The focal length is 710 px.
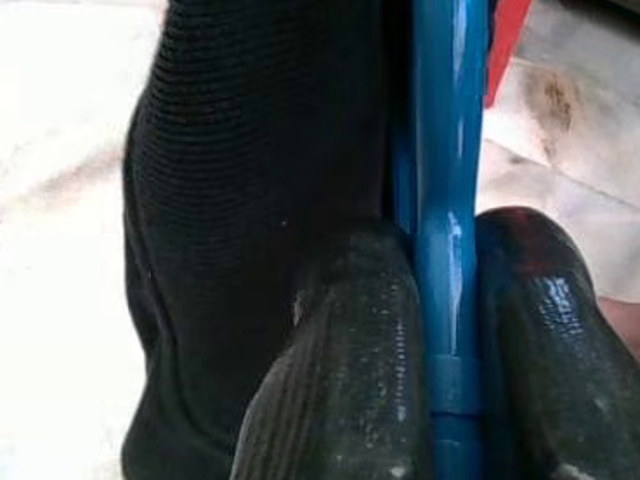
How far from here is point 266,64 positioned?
3.69 inches

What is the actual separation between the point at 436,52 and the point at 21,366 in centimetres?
84.4

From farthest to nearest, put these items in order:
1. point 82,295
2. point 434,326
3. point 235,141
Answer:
point 82,295 > point 235,141 > point 434,326

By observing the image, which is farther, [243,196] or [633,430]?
[243,196]

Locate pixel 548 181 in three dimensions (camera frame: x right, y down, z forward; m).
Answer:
(0.403, -0.103, 1.191)

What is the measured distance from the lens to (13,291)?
0.878 meters

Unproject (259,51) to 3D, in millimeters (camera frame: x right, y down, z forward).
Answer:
(-8, -25, 92)

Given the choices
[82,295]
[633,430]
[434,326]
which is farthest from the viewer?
[82,295]

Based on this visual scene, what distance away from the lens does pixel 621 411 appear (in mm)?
59

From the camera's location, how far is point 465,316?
0.079 m

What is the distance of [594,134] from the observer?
50.67 inches

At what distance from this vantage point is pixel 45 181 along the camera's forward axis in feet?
3.181

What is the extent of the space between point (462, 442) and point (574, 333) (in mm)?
17

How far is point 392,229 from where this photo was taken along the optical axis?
8.5cm

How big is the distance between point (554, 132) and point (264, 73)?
1.267 m

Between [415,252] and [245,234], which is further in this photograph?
[245,234]

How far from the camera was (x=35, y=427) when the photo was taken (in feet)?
2.620

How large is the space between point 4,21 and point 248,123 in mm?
1158

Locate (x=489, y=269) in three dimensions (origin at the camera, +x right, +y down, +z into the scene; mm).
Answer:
(20, 3, 79)

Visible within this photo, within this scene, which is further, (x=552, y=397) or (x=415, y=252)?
(x=415, y=252)

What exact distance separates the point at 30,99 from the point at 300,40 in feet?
3.419

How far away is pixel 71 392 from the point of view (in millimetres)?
828
